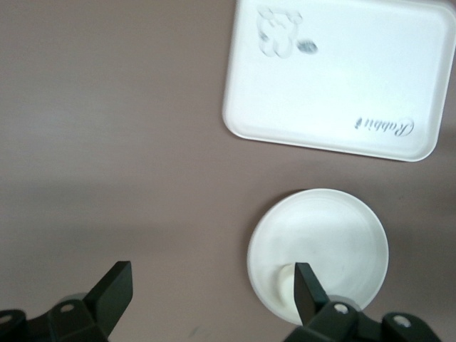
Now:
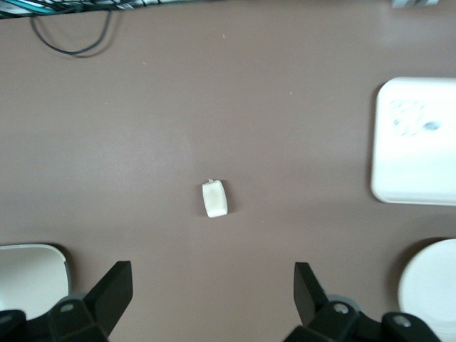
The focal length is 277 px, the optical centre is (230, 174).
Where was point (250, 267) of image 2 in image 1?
[64, 206]
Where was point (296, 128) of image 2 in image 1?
[136, 29]
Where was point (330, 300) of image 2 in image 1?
on the gripper
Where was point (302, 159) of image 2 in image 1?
[140, 71]
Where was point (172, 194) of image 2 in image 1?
out of view
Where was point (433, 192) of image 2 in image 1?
[303, 131]
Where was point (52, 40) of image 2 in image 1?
out of view
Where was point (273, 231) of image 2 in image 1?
[96, 161]
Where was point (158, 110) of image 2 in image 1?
out of view
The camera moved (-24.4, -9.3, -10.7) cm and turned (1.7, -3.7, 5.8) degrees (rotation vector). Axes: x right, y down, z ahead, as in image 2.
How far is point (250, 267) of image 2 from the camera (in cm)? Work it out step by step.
Match in image 1: (64, 206)
Lens distortion: small
With the camera's turn undone = (64, 206) rotated by (-1.7, 3.7, -5.8) degrees = (91, 228)
Parallax in x = 91 - 250 = -159 px
Pixels from centre = 91 - 230 = -139 px
Depth = (focal length * move right - pixels from centre * move ahead) / parallax = (277 * (-24.4) - (-139) * (-10.7)) / (-159) = (-6758.8 - 1487.3) / (-159) = -8246.1 / (-159) = 51.9 cm
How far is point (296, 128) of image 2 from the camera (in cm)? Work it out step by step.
Match in image 1: (136, 29)
Lens distortion: small
With the camera's turn undone = (136, 29) rotated by (-1.7, 3.7, -5.8) degrees = (144, 51)
Parallax in x = 144 - 296 = -152 px
Pixels from centre = 144 - 230 = -86 px
Depth = (focal length * move right - pixels from centre * move ahead) / parallax = (277 * (-24.4) - (-86) * (-10.7)) / (-152) = (-6758.8 - 920.2) / (-152) = -7679 / (-152) = 50.5 cm
